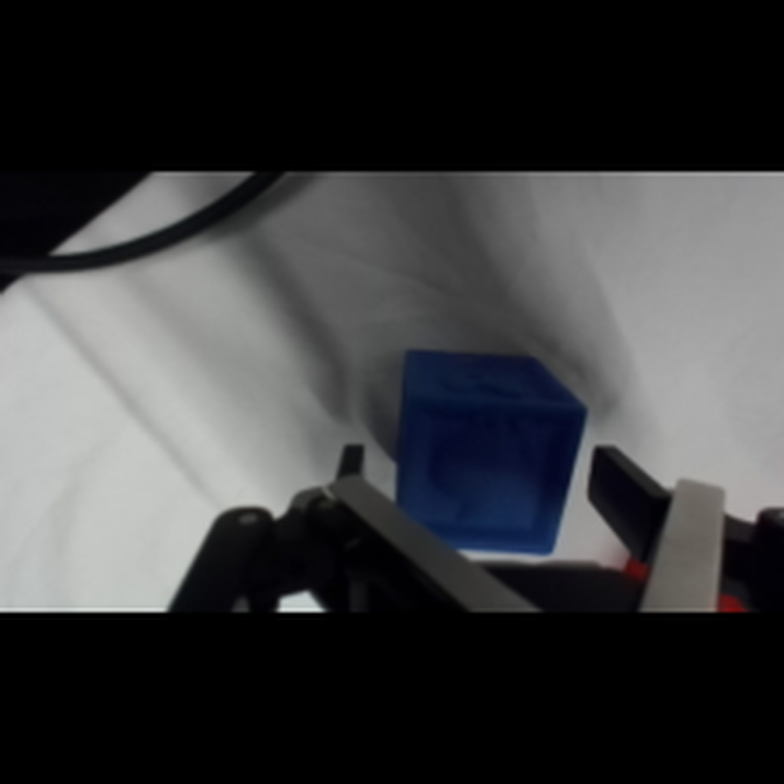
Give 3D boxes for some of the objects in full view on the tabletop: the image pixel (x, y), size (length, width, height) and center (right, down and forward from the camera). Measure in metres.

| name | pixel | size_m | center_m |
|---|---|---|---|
| blue cube | [488, 446] | [0.060, 0.056, 0.049] | [0.031, 0.019, 0.160] |

